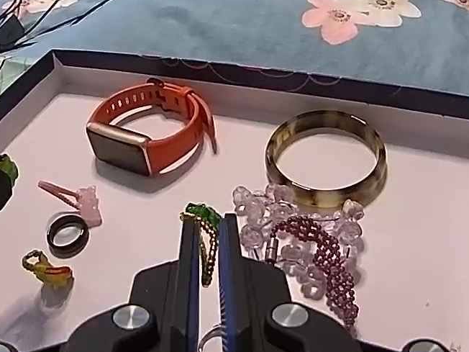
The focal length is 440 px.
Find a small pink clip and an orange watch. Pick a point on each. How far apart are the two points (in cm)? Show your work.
Small pink clip: at (84, 201), depth ≈ 21.5 cm
Orange watch: at (128, 149), depth ≈ 22.4 cm
Gap in the image plane ≈ 3.4 cm
Depth gap = 22.4 - 21.5 = 0.9 cm
Straight-line distance = sqrt(gap in the image plane^2 + depth gap^2) = sqrt(3.4^2 + 0.9^2) = 3.5 cm
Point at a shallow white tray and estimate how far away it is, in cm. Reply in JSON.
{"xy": [444, 247], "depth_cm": 16.9}
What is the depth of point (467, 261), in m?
0.16
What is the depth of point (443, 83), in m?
0.35
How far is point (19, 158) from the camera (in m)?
0.27
